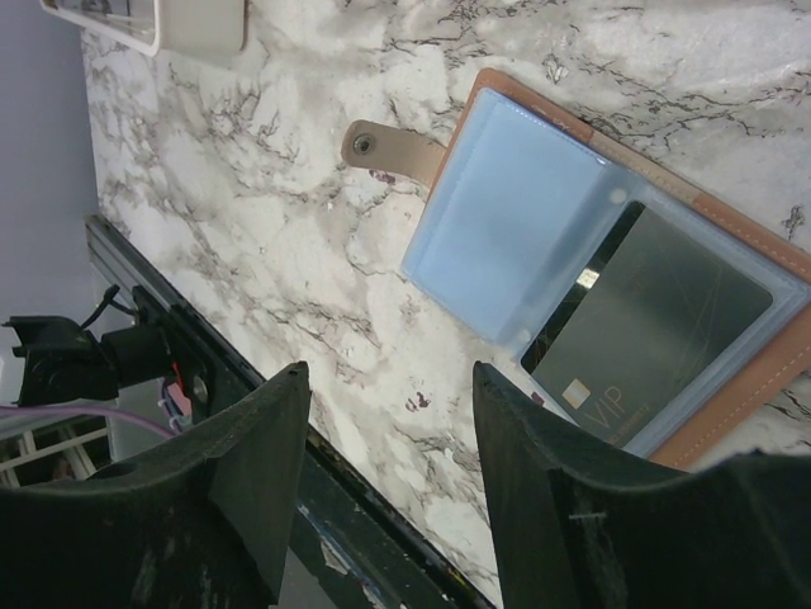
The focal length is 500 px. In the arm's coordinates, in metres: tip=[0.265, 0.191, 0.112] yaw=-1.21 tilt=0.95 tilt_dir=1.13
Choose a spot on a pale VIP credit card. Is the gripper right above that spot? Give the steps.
Pale VIP credit card: at (657, 305)
Spot straight below the gripper: (540, 317)
Offset right in the image ~ 0.047 m
Offset up in the image ~ 0.013 m
Image right, in the arm's axes = (cos(yaw), sin(yaw)) = (cos(-1.21), sin(-1.21)) = (0.353, -0.936)
Image up, in the arm's axes = (-sin(yaw), cos(yaw)) = (0.936, 0.353)
Move = offset right * image right + offset up * image up = 0.047 * (0.353, -0.936) + 0.013 * (0.936, 0.353) = (0.029, -0.039) m
New position = tip + move = (0.265, 0.191) + (0.029, -0.039) = (0.294, 0.152) m
Distance to move = sqrt(0.029**2 + (-0.039)**2) = 0.049 m
Lined up (within 0.02 m)? 0.049 >= 0.02, so no
